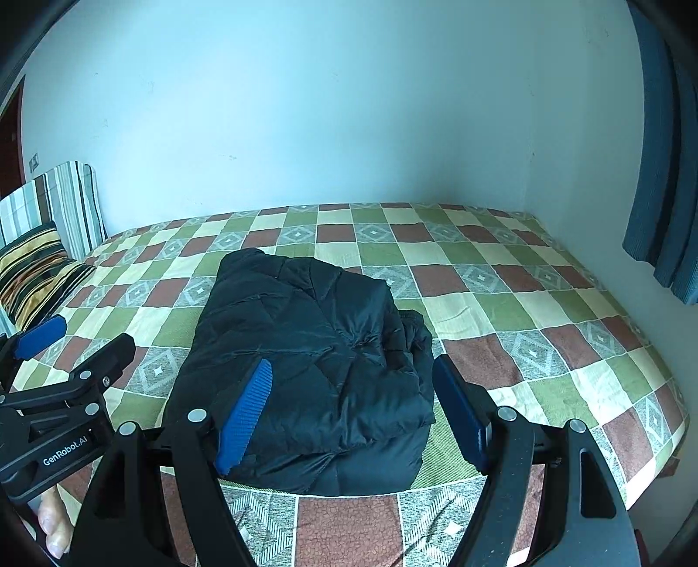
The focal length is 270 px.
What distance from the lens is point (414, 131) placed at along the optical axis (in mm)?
742

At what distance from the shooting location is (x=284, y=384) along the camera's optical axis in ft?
0.683

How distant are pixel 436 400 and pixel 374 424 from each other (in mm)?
142

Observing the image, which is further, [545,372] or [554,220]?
[554,220]

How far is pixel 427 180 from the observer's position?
2.735 ft

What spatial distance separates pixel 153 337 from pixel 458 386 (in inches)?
20.03

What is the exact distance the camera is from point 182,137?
0.701 metres

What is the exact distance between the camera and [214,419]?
7.0 centimetres

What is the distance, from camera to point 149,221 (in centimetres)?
86.5

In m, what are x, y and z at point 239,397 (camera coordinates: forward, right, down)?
(0.082, -0.039, 0.037)

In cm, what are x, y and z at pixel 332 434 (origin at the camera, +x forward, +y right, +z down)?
(18.3, -1.5, 10.7)

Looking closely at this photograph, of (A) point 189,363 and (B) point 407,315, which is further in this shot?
(B) point 407,315

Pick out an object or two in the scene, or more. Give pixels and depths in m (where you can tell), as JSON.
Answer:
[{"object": "blue curtain", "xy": [663, 175]}, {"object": "bed", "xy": [545, 332], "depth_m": 0.378}]

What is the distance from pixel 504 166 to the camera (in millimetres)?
791

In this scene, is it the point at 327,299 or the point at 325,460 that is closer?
the point at 325,460

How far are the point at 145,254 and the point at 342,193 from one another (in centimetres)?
68.2

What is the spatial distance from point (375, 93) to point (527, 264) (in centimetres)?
66.9

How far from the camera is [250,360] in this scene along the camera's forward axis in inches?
8.89
